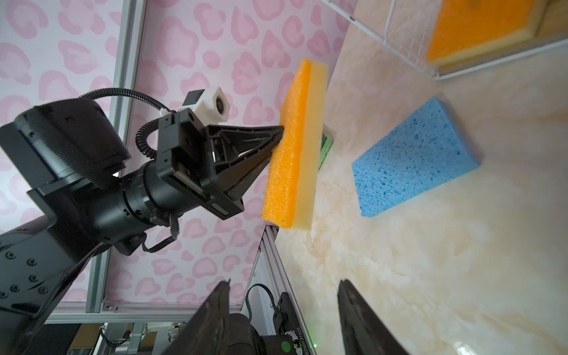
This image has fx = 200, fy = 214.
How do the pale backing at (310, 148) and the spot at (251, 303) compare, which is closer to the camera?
pale backing at (310, 148)
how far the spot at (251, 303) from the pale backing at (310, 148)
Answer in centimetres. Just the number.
55.4
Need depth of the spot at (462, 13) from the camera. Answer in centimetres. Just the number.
17.5
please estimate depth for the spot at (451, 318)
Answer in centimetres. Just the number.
16.0
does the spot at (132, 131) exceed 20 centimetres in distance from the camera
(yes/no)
Yes.
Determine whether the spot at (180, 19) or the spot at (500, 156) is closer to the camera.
spot at (500, 156)
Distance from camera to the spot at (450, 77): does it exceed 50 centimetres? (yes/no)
No.
